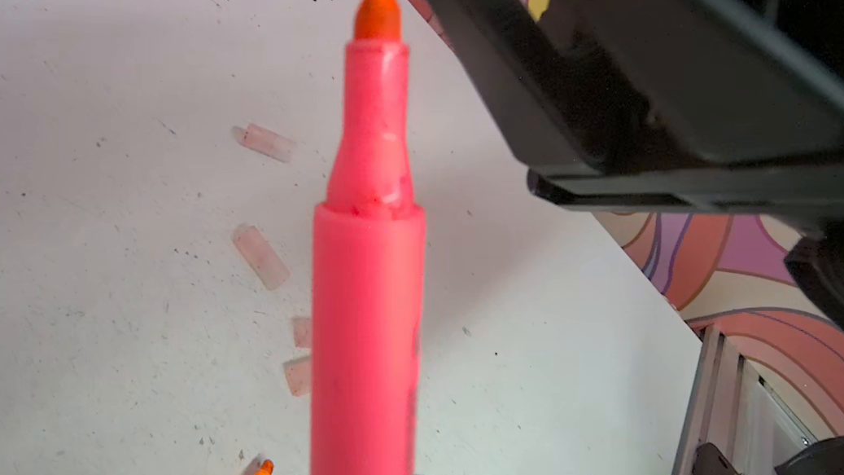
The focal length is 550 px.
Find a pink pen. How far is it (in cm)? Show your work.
Pixel: (369, 222)
Edge pixels: (313, 341), (418, 343)
Size in the image = √((418 - 313)² + (343 - 341)²) = 105 px
Physical size ≈ 1.4 cm
Depth = focal length × physical size / size in the image = 550 × 1.4 / 105 = 7.3 cm
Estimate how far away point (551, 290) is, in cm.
47.9
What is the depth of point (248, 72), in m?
0.436
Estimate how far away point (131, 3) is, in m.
0.410
